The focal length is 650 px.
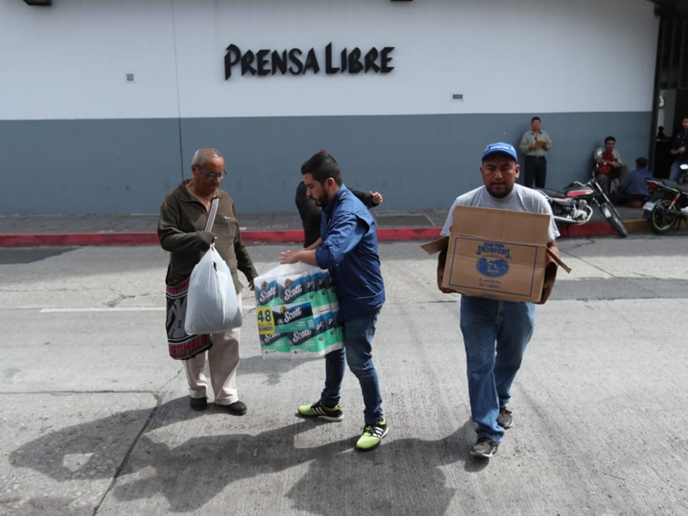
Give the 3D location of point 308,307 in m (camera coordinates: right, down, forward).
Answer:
(-0.21, 0.28, 3.71)

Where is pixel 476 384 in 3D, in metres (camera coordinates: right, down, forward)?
(0.77, 0.74, 3.81)

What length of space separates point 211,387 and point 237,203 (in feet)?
29.6

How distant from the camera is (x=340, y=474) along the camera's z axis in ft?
12.1

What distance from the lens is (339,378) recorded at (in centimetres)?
418

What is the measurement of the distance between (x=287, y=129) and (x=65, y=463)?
10.3 meters

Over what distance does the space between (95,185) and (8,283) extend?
5407 millimetres

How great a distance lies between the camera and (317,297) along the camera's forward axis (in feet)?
12.2

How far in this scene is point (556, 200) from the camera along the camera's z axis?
11.0m

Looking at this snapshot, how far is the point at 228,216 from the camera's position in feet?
14.3

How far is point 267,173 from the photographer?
532 inches

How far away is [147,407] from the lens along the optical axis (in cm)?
458

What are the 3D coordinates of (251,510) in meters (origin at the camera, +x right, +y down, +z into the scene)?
(-0.48, 1.30, 3.36)

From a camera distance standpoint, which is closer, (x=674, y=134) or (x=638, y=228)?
(x=638, y=228)

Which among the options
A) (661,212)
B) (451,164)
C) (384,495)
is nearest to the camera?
(384,495)

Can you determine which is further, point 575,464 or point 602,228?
point 602,228

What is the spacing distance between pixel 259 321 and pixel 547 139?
424 inches

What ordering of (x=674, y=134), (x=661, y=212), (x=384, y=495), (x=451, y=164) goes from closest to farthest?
(x=384, y=495)
(x=661, y=212)
(x=451, y=164)
(x=674, y=134)

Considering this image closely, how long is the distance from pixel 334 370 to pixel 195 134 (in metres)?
10.2

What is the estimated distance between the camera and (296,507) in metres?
3.38

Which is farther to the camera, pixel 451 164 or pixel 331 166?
pixel 451 164

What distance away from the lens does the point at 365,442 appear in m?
3.92

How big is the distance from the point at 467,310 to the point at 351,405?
1.25 meters
